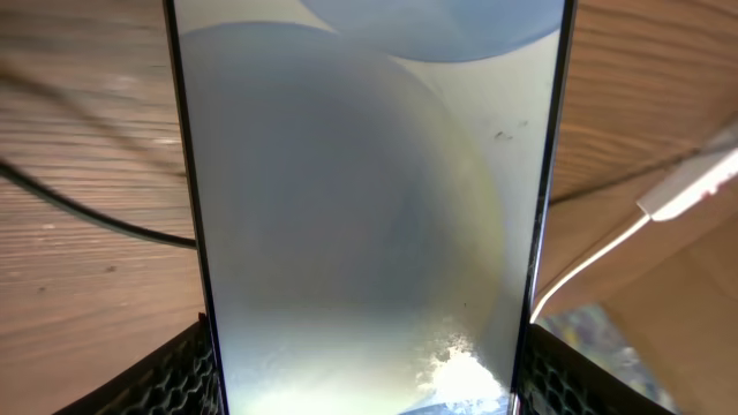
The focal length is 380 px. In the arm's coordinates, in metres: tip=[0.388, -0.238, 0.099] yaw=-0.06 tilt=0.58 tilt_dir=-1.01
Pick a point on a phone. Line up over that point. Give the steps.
Phone: at (370, 107)
Where the gripper would land: (366, 340)
Gap right in the picture ≈ 0.011 m
Gap up in the picture ≈ 0.050 m
Picture right, in the arm's axes = (cos(yaw), sin(yaw)) = (cos(-0.06), sin(-0.06)) = (0.998, -0.060)
Picture up, in the arm's axes = (-sin(yaw), cos(yaw)) = (0.060, 0.998)
Move = gap right × picture right + gap up × picture up = 0.011 × (0.998, -0.060) + 0.050 × (0.060, 0.998) = (0.014, 0.049) m
Target = tip + move = (0.388, -0.238) + (0.014, 0.049) = (0.402, -0.189) m
Length of the move = √(0.014² + 0.049²) = 0.051 m
Lined up to begin with (within 0.02 m)? 0.051 ≥ 0.02, so no
